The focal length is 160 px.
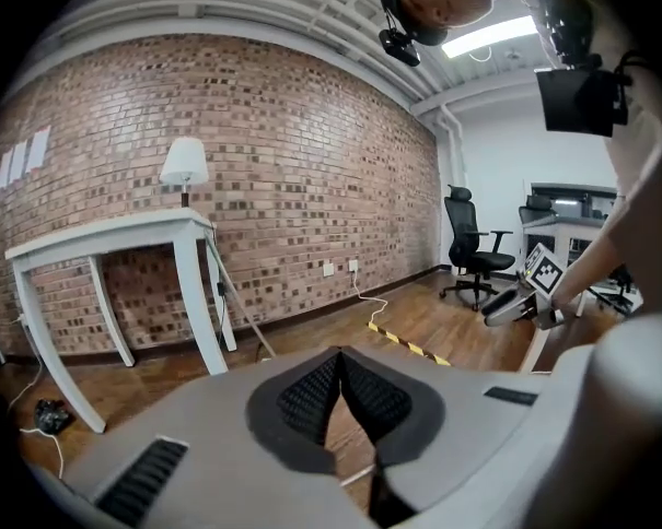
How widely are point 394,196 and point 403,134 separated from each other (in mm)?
833

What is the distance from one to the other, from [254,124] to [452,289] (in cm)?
202.2

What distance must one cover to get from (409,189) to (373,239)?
84.4cm

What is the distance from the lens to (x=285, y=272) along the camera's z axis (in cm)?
105.9

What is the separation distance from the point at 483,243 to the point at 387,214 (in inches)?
62.98

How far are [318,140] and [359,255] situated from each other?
3.139ft

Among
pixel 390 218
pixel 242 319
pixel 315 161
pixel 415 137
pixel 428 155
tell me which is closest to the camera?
pixel 242 319

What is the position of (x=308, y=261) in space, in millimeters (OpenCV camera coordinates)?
(-159, -19, 1140)

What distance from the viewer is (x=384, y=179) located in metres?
1.45

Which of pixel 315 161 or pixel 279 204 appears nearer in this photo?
pixel 279 204

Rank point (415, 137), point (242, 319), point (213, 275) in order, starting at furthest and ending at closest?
1. point (415, 137)
2. point (242, 319)
3. point (213, 275)

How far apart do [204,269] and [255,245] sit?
1.072ft

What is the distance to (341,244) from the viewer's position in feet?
4.18

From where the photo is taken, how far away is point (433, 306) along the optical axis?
1255 millimetres

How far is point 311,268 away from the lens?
1.16 metres

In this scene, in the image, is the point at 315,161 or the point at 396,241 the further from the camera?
the point at 396,241

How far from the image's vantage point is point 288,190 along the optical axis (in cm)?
99.2

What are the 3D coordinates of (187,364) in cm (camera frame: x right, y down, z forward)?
(-78.6, 55.0, 65.2)

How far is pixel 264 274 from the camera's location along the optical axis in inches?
38.81

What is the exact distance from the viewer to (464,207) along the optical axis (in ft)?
4.40

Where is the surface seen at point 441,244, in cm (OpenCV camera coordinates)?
(174.3, -32.2, 232.6)

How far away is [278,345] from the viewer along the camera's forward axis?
904mm

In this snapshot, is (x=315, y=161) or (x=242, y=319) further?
(x=315, y=161)
